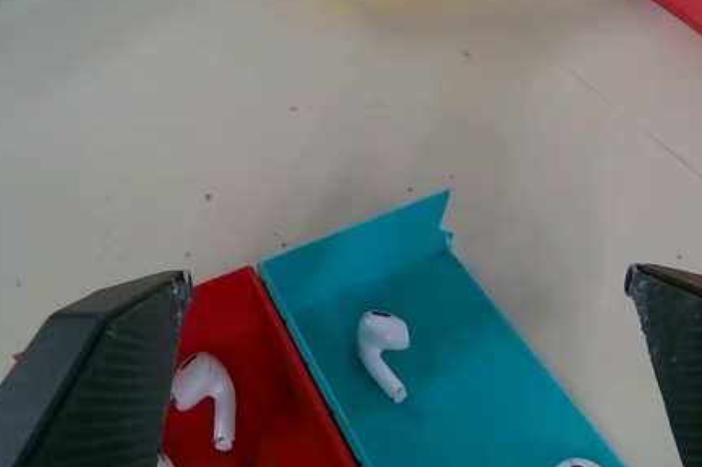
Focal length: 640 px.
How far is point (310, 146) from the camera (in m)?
0.293
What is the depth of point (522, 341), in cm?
22.5
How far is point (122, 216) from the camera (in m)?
0.264
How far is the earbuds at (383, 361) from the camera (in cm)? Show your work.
Actual size ≈ 2.5 cm
Edges: (383, 312), (383, 391)
Apparent size = 391 - 312 = 79 px
Distance = focal length × actual size / apparent size = 640 × 2.5 / 79 = 20.3 cm
